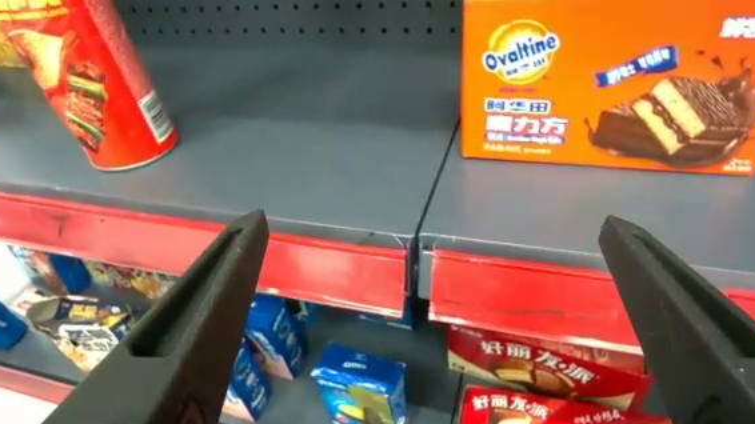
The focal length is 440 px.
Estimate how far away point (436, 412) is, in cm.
59.9
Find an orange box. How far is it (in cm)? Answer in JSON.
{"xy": [635, 84], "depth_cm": 24.1}
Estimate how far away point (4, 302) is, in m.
0.757
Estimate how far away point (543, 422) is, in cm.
47.0
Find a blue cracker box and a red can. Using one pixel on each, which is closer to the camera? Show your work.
Blue cracker box: at (359, 378), depth ≈ 50.2 cm
Red can: at (66, 34), depth ≈ 26.9 cm
Comparison: 26.9 < 50.2
Closer: red can
